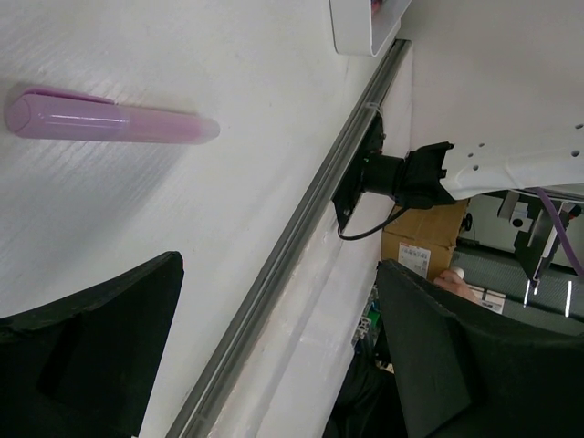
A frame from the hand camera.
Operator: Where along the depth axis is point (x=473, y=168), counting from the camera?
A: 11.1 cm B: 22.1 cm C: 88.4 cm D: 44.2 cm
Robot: D
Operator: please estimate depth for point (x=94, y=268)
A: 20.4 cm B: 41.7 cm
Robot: A
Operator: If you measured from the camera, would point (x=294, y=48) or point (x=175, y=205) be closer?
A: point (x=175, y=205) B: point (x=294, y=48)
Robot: A
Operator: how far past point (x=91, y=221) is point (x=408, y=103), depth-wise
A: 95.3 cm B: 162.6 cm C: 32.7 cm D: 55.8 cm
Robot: D
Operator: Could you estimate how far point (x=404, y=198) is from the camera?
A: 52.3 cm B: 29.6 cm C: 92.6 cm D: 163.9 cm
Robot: A
